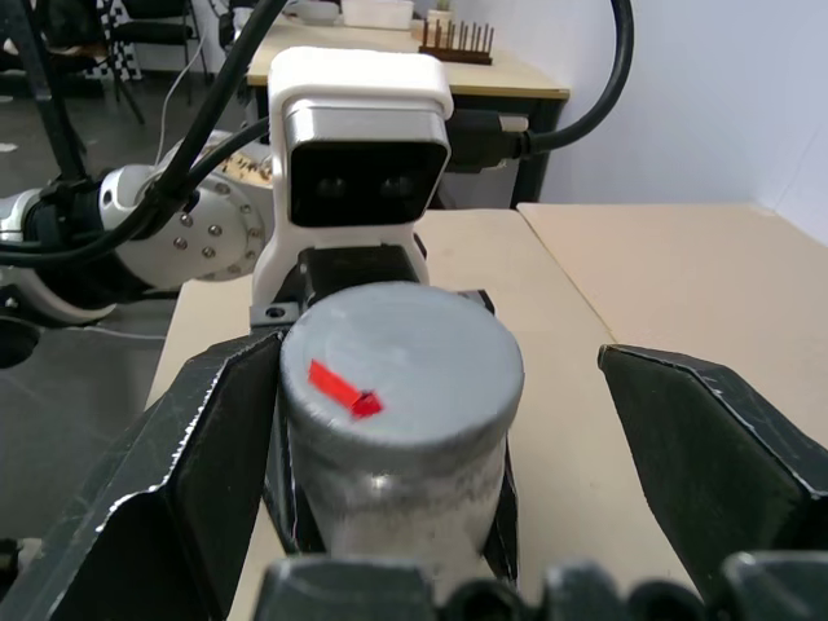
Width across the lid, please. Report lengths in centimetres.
4.3 cm.
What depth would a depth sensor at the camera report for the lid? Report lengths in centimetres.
9.4 cm.
